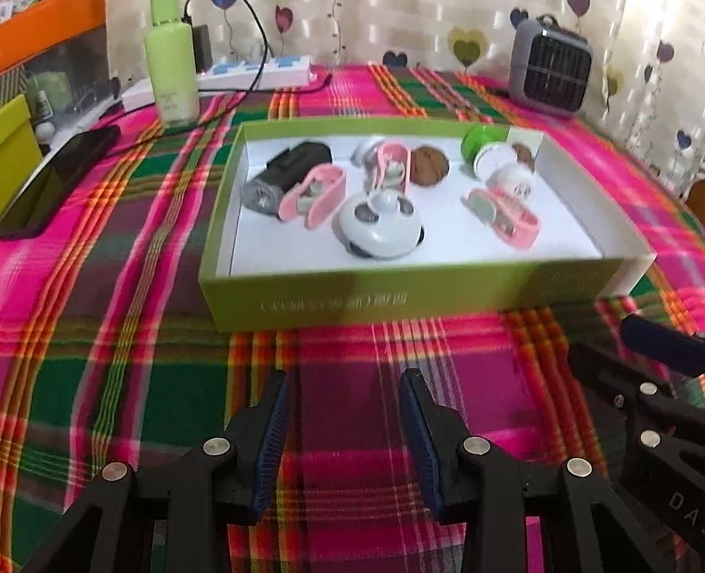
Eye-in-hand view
Prompt: Who's farther from the camera here, the pale green bottle near [172, 58] or the grey heater near [550, 63]?
Response: grey heater

Prompt: Who's farther from the camera here, the lime-green box near [402, 296] or the white round gadget near [382, 228]?
Response: white round gadget

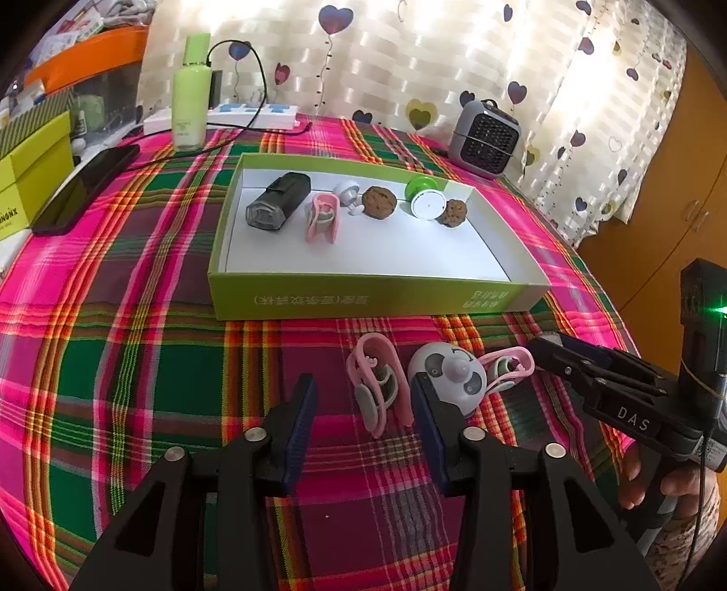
Prompt: Who's farther from the camera here, the green tray near [363, 305] or pixel [310, 448]?
Response: green tray near [363, 305]

Prompt: Who's farther from the camera here, pixel [206, 426] or pixel [448, 157]?
Response: pixel [448, 157]

